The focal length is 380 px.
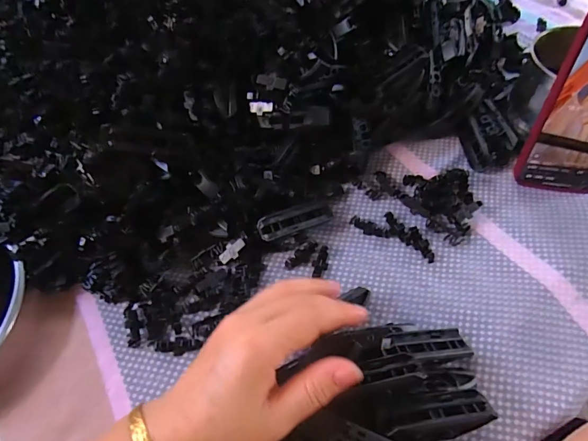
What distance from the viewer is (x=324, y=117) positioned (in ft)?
1.114

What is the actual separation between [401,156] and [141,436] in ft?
1.067

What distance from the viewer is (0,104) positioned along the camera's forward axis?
0.329 m

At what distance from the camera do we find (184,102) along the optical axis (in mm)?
335

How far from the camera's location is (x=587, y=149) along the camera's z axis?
1.069ft

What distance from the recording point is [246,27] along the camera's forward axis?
1.086 ft

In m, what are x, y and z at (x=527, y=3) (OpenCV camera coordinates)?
(0.325, -0.302, 0.528)

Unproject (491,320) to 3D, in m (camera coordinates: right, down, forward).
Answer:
(0.152, 0.077, 0.292)

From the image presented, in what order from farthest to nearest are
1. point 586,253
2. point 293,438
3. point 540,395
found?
point 586,253 → point 540,395 → point 293,438

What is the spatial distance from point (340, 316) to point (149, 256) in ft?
0.589

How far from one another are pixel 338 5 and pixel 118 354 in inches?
14.37

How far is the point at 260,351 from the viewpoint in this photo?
0.202 m

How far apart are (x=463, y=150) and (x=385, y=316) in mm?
198

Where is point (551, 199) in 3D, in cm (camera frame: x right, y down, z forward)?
(23.9, -1.9, 35.1)

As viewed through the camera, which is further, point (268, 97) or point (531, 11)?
point (531, 11)

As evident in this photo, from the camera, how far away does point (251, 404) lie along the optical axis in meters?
0.198

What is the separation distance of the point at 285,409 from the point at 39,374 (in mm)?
213

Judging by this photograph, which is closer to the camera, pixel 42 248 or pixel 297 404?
pixel 297 404

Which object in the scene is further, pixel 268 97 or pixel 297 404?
pixel 268 97

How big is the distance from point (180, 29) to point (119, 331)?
25.9 cm

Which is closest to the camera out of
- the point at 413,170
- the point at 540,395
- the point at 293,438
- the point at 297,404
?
the point at 297,404

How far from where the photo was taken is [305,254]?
0.333m

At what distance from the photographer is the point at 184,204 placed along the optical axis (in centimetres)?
33.7
